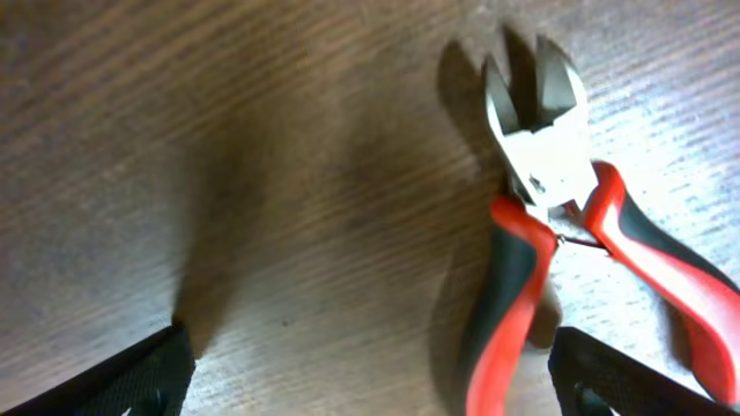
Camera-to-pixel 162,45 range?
about 6.8 cm
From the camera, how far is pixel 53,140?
about 7.5 cm
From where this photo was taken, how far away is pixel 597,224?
about 7.1 cm
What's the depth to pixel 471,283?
about 9.1 cm
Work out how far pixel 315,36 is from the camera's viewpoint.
about 6.8 cm
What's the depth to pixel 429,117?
about 7.4 cm
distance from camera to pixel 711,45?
about 6.9 cm
